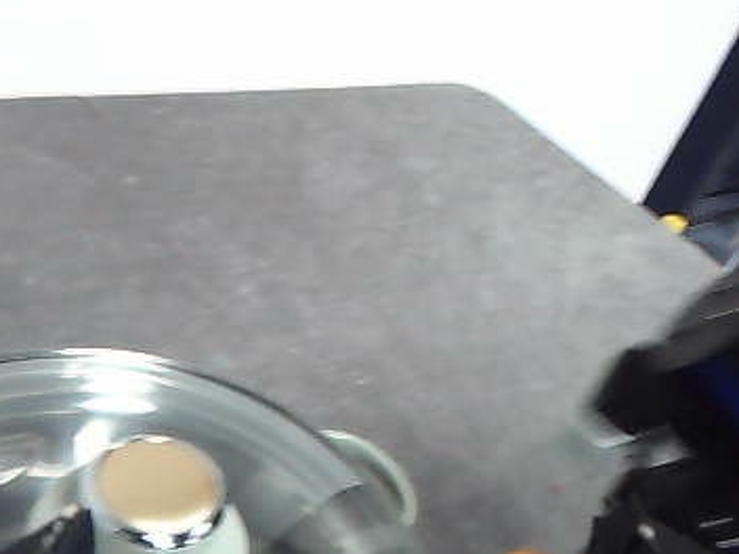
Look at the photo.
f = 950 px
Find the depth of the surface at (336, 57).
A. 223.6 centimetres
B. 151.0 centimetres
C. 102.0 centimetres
C
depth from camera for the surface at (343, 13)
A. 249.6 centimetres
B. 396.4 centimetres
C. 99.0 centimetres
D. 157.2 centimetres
C
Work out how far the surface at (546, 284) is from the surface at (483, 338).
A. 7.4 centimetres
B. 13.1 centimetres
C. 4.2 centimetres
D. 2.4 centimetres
B
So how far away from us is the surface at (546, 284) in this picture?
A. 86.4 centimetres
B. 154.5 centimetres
A
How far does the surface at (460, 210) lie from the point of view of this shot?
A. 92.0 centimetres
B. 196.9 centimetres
A
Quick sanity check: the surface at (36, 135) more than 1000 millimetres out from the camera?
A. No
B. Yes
A
